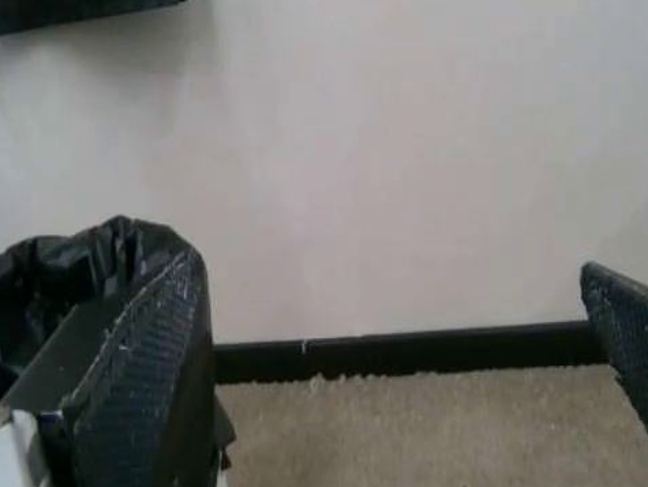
**Between the bag at (25, 298) and pixel (179, 208), which is nearer the lens?**
the bag at (25, 298)

**Checking: how far is the bag at (25, 298) from pixel (229, 7)?**
around 29.9 centimeters

**Pixel (611, 44) — depth?**
around 45.7 centimeters

